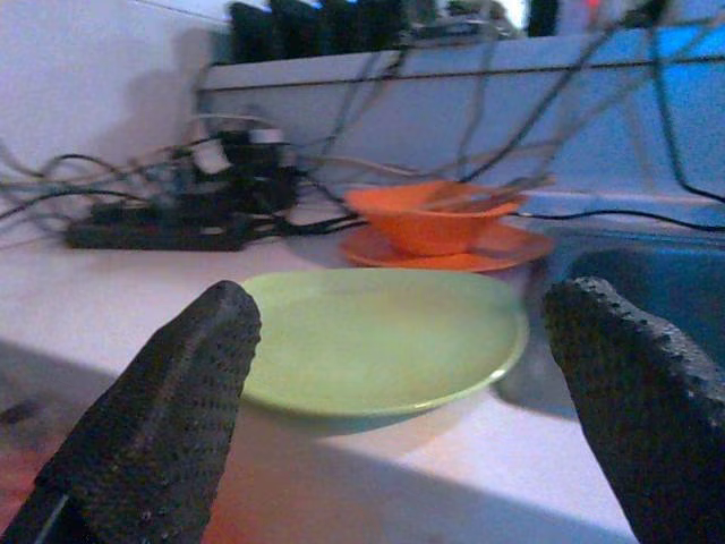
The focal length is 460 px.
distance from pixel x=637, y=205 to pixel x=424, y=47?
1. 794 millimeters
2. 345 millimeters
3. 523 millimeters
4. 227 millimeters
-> 2. 345 millimeters
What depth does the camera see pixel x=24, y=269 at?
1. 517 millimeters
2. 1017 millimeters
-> 1. 517 millimeters
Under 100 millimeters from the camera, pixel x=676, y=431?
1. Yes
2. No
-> 1. Yes
